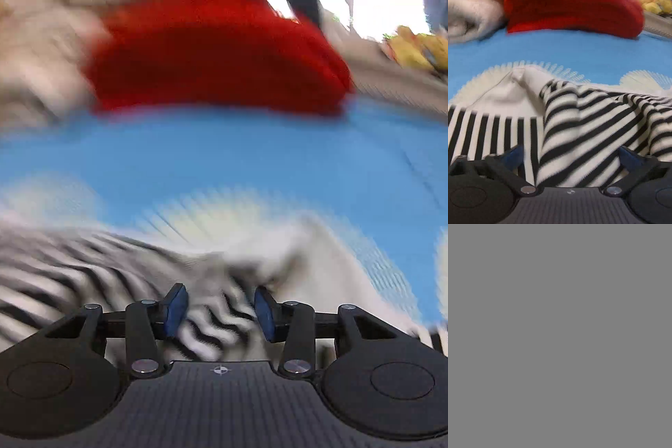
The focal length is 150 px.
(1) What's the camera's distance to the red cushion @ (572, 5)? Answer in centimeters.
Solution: 39.7
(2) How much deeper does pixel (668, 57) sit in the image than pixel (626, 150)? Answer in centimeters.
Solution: 32.6
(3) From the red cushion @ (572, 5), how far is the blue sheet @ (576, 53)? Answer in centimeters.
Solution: 19.9
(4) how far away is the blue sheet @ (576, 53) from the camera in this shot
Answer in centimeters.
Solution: 37.5
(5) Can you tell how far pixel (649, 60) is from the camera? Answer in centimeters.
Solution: 39.2
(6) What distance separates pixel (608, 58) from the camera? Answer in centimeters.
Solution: 36.6
